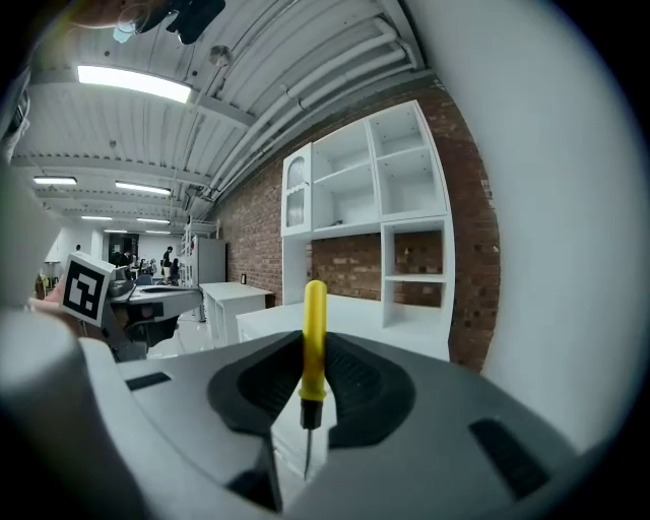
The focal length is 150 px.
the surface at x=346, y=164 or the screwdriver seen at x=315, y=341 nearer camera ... screwdriver seen at x=315, y=341
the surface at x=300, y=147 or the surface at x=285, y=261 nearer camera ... surface at x=285, y=261
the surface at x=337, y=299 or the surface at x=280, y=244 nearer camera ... surface at x=337, y=299
